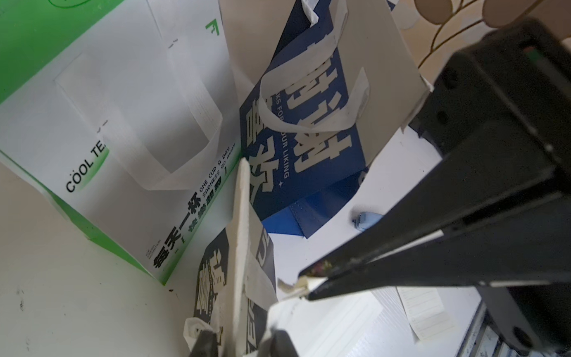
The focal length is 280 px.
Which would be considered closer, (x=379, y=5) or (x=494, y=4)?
(x=379, y=5)

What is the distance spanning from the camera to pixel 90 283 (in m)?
0.284

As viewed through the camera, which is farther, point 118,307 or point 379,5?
point 118,307

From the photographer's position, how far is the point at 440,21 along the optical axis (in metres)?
0.671

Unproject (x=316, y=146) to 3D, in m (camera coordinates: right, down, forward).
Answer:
(0.028, -0.029, 0.285)

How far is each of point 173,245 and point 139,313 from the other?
91mm

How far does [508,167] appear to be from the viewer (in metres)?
0.100

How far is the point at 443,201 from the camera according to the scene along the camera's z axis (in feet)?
0.342

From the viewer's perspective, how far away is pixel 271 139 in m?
0.337

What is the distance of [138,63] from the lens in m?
0.186

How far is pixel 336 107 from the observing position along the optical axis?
28.4 cm

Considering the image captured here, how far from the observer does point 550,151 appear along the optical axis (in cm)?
9.6

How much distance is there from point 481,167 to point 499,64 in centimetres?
3.6

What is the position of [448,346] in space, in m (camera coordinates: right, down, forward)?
(0.228, 0.226, 0.427)

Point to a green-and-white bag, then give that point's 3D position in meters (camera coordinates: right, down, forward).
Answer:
(106, 112), at (-0.120, -0.041, 0.171)

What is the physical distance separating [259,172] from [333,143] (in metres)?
0.105

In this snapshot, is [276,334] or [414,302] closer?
[276,334]

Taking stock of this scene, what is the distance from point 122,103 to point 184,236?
164mm
